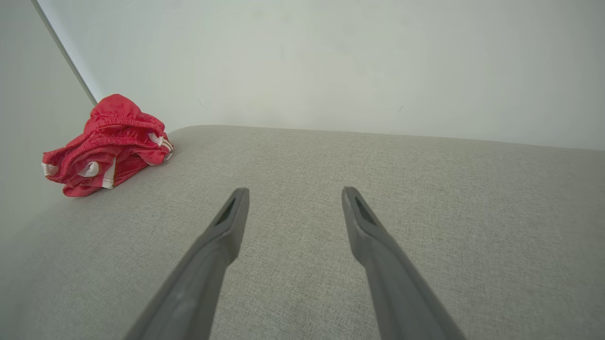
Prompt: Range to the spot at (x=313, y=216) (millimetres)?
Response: 249 mm

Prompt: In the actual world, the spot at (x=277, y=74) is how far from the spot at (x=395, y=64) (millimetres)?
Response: 265 mm

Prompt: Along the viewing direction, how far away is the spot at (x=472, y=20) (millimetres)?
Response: 365 mm

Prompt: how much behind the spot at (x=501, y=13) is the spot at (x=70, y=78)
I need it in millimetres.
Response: 428 mm

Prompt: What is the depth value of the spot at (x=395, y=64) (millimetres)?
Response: 445 mm

